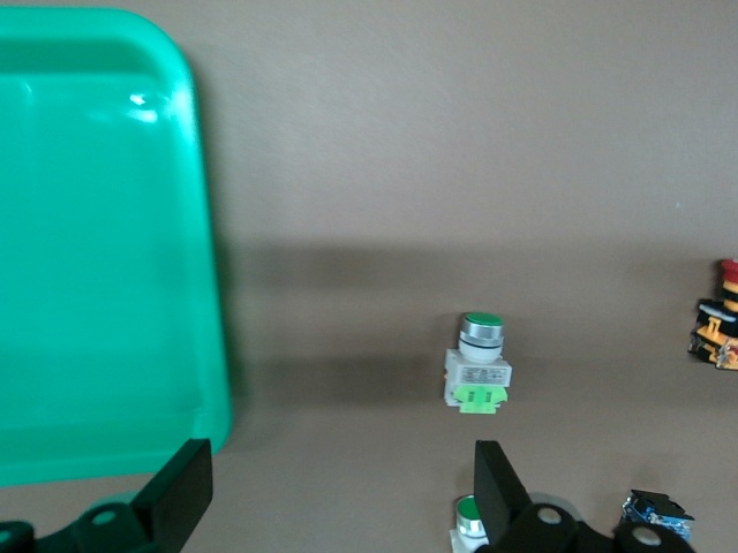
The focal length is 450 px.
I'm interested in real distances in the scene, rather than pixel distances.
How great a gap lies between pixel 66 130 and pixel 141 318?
0.12 metres

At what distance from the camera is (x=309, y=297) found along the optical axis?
0.30 metres

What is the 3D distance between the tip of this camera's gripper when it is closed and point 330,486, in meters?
0.19

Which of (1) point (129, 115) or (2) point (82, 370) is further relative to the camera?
(2) point (82, 370)

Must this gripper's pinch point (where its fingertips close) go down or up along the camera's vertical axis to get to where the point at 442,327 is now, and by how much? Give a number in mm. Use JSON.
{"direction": "up", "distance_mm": 30}

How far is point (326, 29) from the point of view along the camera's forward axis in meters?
0.26

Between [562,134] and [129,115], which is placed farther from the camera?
[562,134]

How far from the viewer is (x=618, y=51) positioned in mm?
278

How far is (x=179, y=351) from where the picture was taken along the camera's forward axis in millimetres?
294

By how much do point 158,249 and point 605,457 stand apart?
0.36 m

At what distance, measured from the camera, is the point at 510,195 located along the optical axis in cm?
29.3

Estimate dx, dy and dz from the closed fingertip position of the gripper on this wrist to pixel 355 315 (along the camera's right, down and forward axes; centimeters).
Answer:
(-0.1, -4.0, 13.7)

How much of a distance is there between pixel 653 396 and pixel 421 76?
289 mm

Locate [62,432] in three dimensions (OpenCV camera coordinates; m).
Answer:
(-0.204, 0.099, 0.291)

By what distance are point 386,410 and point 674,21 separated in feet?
1.03

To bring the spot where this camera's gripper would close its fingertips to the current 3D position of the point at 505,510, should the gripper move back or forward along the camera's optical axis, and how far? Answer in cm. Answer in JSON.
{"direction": "back", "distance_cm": 5.0}

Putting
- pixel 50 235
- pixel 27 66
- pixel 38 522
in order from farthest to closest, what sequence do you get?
1. pixel 38 522
2. pixel 50 235
3. pixel 27 66

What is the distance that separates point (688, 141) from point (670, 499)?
0.28 meters

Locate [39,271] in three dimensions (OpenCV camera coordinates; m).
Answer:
(-0.207, -0.006, 0.275)

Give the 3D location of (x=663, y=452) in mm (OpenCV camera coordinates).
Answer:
(230, 135, 350)

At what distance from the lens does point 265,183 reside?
27.6cm

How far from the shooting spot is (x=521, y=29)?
0.886 feet

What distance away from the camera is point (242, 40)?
257mm

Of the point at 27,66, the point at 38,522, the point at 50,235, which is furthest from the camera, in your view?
the point at 38,522

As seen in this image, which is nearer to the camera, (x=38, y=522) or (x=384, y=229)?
(x=384, y=229)

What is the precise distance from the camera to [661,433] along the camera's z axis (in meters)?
0.34

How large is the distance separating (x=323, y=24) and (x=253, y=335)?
197mm
